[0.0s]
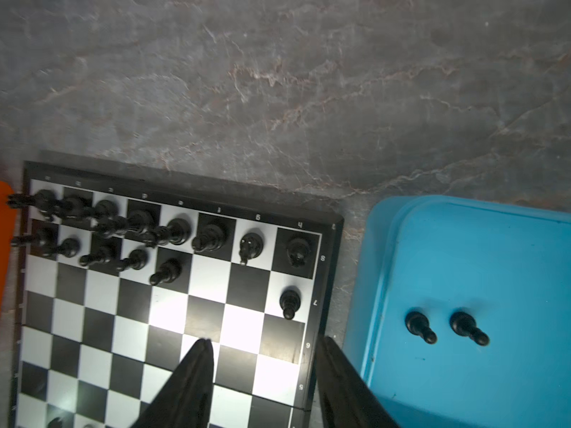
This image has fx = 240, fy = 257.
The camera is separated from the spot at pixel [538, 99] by 0.178 m.
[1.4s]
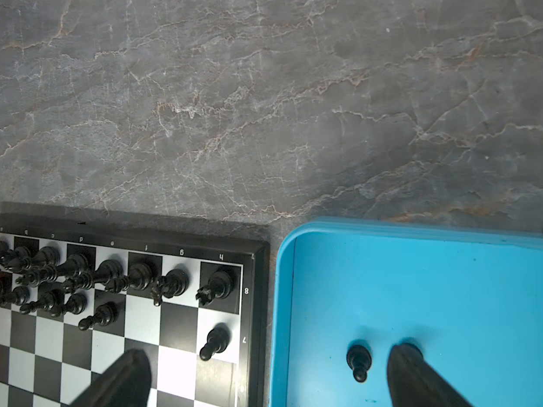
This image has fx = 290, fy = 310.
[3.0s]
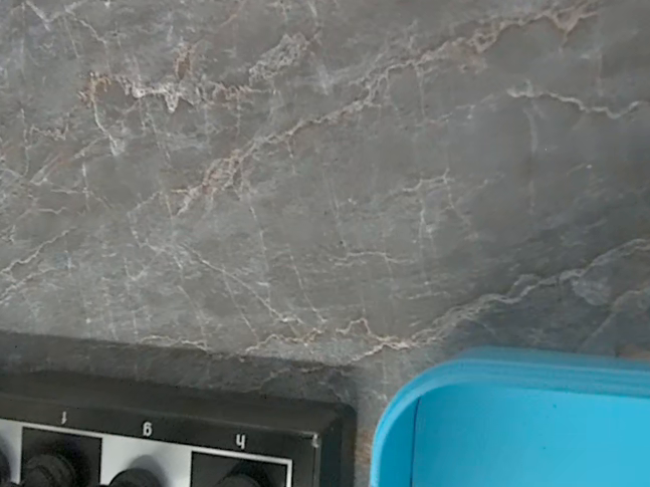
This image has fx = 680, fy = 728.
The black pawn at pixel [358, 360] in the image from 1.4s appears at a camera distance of 0.185 m.
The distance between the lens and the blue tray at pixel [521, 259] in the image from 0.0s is 0.183 m.
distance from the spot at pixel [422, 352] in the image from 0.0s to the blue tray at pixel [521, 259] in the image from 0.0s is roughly 0.091 m
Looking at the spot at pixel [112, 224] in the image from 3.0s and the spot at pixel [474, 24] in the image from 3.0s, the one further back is the spot at pixel [112, 224] in the image from 3.0s.
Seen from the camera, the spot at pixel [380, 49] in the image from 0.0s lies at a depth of 0.182 m.
